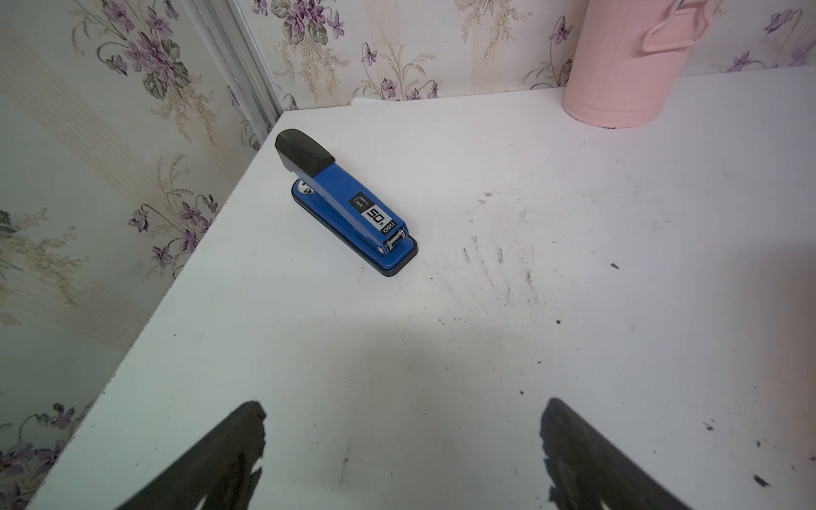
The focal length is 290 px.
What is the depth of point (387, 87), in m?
0.401
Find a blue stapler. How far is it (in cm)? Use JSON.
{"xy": [327, 192], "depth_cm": 22.2}
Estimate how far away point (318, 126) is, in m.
0.376
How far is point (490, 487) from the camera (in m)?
0.141
